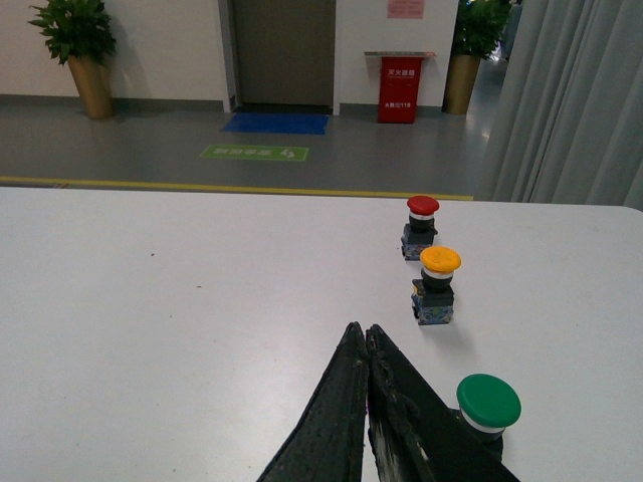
Operator: depth of the white table near (182, 332)
Robot: 39.1 cm.
Operator: Which one's nearer, the yellow button near (439, 286) or the green-capped button near (487, 407)?
Robot: The green-capped button.
Operator: Depth of the surface at (527, 399) from the viewer?
Robot: 33.3 cm.
